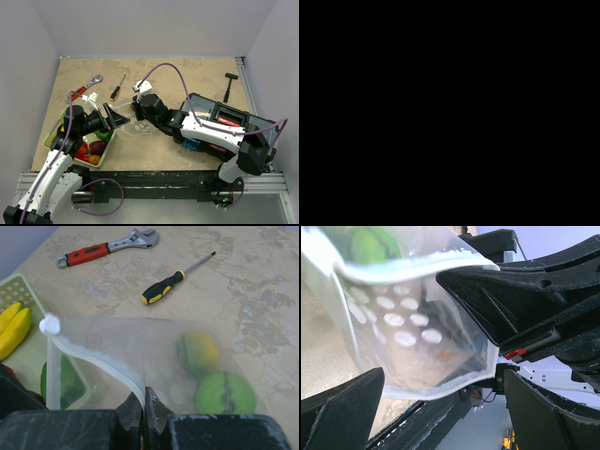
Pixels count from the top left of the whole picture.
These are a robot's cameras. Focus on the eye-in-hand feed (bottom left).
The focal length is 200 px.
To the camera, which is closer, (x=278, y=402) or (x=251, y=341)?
(x=278, y=402)

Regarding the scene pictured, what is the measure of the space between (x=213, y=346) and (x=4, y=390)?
310mm

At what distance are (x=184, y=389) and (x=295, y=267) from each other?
33.7 cm

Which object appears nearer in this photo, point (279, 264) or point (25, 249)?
point (279, 264)

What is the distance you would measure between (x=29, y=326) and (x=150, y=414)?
0.410 metres

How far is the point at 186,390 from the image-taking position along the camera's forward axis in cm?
34.0

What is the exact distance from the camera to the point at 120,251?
19.28 inches

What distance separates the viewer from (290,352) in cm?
34.6

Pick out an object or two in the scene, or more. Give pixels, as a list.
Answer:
- zipper (99,361)

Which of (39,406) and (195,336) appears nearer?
(39,406)

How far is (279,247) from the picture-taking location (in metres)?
0.438

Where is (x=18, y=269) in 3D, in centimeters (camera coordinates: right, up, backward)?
(-33.6, 17.6, -50.9)

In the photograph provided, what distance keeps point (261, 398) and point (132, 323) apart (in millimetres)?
260

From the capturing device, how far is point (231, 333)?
373 mm

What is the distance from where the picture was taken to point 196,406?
328 mm

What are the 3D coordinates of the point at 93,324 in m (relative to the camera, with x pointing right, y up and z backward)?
(-0.115, 0.028, -0.414)

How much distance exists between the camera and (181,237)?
484 millimetres

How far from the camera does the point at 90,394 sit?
0.280 metres
